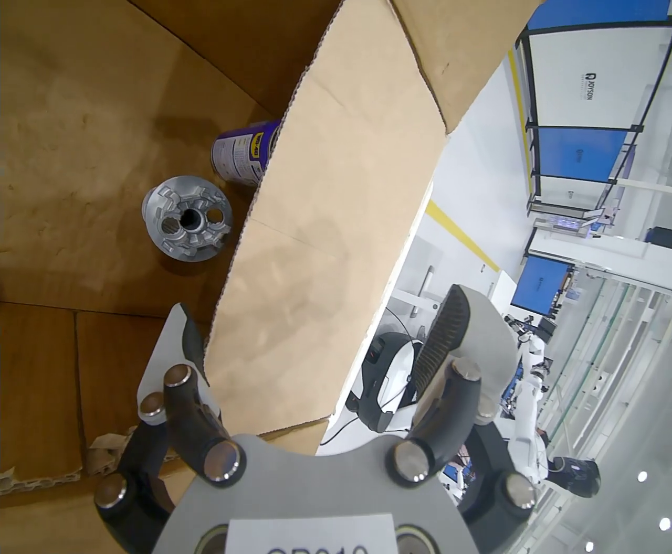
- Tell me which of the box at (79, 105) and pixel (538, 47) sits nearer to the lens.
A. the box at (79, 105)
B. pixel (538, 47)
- A
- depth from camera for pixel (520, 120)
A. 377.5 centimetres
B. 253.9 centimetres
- B
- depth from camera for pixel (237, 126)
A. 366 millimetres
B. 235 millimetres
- B
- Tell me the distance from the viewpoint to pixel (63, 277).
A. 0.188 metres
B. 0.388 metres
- A
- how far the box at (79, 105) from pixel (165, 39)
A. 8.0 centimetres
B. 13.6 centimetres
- A
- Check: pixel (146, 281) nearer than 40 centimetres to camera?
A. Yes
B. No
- A
